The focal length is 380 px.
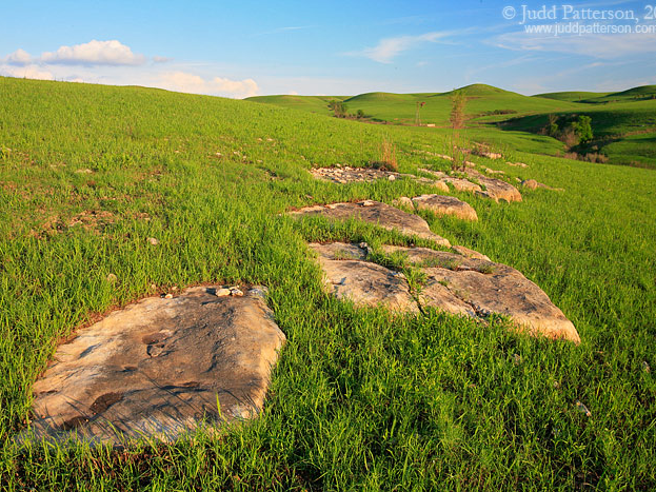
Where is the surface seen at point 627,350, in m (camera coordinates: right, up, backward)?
(2.60, -0.91, -3.36)

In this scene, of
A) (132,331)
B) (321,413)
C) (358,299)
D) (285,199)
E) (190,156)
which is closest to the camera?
(321,413)

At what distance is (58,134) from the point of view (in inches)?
375

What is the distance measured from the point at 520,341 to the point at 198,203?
4494 millimetres

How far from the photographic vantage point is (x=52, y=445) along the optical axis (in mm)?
1782

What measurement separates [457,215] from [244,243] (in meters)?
4.19

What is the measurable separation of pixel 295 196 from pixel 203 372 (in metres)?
4.56

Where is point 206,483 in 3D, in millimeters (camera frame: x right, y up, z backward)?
(-567, -1107, -1737)

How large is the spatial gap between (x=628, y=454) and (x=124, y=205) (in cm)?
601

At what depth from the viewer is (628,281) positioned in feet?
16.8

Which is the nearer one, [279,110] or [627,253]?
[627,253]

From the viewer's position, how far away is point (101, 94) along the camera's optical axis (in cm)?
2021

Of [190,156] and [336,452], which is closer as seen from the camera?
[336,452]

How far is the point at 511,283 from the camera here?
4051mm

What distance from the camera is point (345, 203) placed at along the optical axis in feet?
21.8

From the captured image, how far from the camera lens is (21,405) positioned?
79.3 inches

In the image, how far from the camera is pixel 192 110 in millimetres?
17885

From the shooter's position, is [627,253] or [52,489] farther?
[627,253]

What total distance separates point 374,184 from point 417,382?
5757 mm

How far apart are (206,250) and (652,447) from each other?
397 centimetres

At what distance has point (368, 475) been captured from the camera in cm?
180

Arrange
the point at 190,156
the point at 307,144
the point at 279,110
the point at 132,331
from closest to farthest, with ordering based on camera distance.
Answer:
the point at 132,331
the point at 190,156
the point at 307,144
the point at 279,110

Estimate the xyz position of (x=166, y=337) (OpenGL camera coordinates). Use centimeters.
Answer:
(-120, -68, -276)
